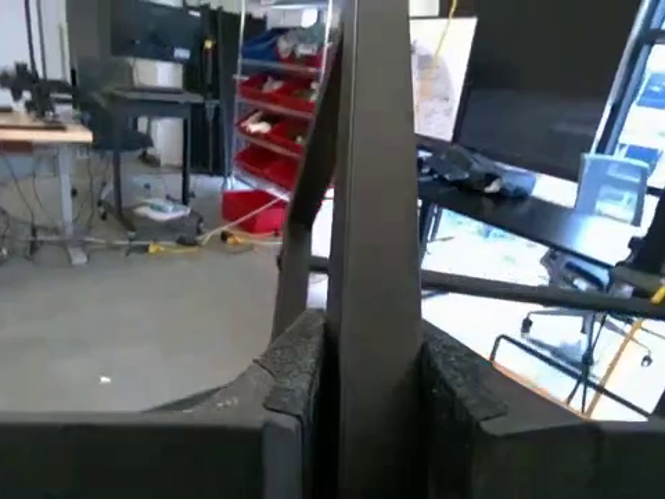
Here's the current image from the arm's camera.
[request] What's the depth to point (173,338) in m? Tell me briefly.
[reply] Around 2.08 m.
[request] What's the depth to the low black metal-bar rack seen at (370,182) in m? Tell me briefly.
[reply] 0.09 m.
[request] Point (280,219) is how far from the camera in m? Tell me briefly.
[reply] 3.58 m from the camera.
[request] please estimate depth for point (165,183)
(Unit: m) Tell me briefly.
[reply] Roughly 3.81 m.
[request] Are the camera and point (110,316) more than 1 m apart? (Y/N)
[reply] Y
